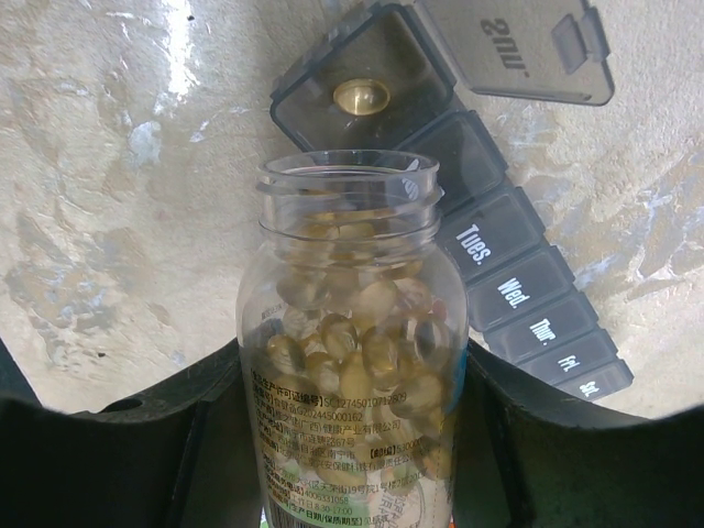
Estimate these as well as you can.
So how far is pixel (x=185, y=132) from pixel (x=285, y=378)? Measure in millimetres.
Close to 81 millimeters.
So how far is pixel (x=451, y=34) from pixel (x=605, y=422)? Measure in millimetres.
Close to 75 millimeters.
So how far is pixel (x=273, y=497) from pixel (x=7, y=224)? Measure in millimetres.
Close to 127 millimeters.
When you look at this picture and think about how far things are from the camera, which would you say is nearer, pixel (x=605, y=422) or pixel (x=451, y=34)?
I'd say pixel (x=605, y=422).
What's the depth to pixel (x=185, y=132)? Measure in millimetres.
Estimated at 125 millimeters.
